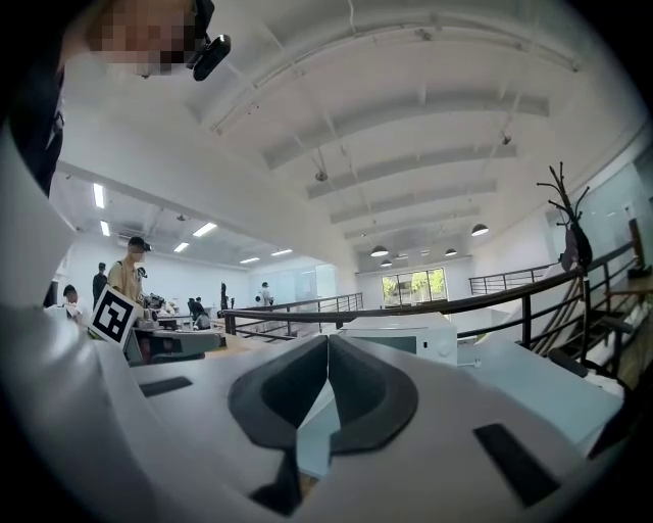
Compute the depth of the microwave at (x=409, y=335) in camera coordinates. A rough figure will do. Close to 20 in.
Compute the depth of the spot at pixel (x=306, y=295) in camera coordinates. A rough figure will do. Close to 199 in.
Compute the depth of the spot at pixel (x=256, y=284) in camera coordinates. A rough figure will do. Close to 214 in.
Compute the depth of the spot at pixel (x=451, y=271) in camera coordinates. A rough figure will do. Close to 193 in.
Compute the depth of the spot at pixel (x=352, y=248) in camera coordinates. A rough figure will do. Close to 250 in.
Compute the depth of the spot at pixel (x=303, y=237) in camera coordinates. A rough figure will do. Close to 145 in.
